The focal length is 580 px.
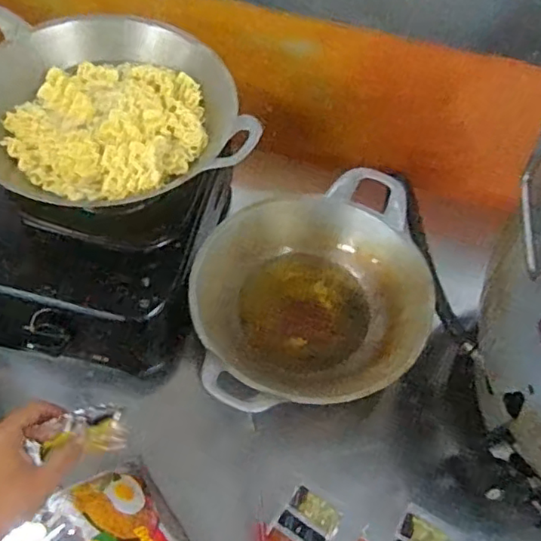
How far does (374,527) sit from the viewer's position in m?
0.631

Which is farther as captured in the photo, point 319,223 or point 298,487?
point 319,223

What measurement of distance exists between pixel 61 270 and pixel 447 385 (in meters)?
0.525

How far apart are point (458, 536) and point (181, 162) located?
52.1cm

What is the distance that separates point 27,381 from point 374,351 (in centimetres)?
42.7

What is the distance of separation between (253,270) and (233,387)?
0.699 ft

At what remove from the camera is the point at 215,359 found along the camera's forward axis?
61.7 cm

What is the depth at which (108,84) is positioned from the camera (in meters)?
0.693

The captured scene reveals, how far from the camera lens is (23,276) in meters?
0.651

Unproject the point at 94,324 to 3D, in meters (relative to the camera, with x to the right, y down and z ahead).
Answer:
(-0.197, 0.063, 0.643)

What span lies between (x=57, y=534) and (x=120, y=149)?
0.414 meters

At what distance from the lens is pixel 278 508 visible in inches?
24.84

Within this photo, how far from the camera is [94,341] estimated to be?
0.645m

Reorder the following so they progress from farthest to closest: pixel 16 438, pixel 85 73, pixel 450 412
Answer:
1. pixel 450 412
2. pixel 85 73
3. pixel 16 438

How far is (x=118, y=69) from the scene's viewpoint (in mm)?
706

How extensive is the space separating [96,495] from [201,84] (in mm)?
464

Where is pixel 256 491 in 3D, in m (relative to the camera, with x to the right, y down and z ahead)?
(-0.017, 0.253, 0.641)

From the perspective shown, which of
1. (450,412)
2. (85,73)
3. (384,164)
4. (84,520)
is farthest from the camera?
(384,164)

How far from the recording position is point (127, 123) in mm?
644

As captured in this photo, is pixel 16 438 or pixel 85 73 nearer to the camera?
pixel 16 438

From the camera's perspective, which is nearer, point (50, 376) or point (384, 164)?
point (50, 376)

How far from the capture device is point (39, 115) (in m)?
0.661

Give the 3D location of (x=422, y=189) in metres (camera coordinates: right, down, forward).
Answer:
(0.239, -0.124, 0.939)
